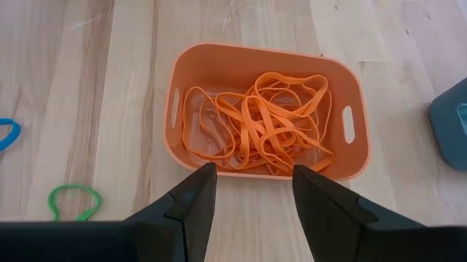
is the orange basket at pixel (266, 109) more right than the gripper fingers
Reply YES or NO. YES
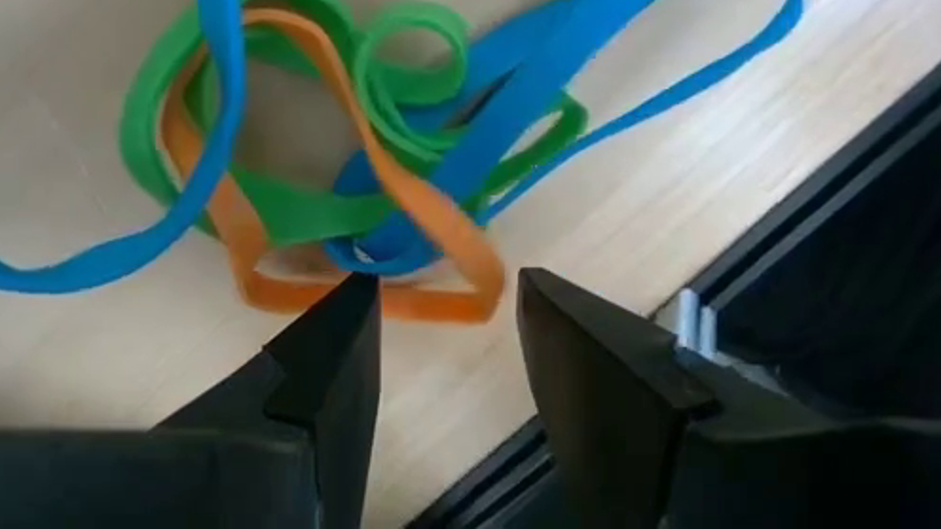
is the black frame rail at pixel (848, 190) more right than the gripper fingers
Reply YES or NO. YES
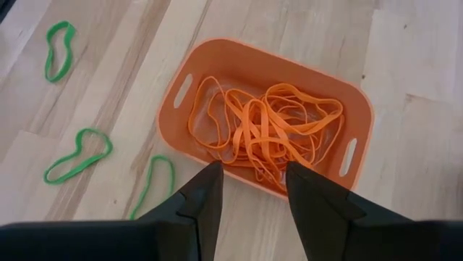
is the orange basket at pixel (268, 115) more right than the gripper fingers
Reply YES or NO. YES
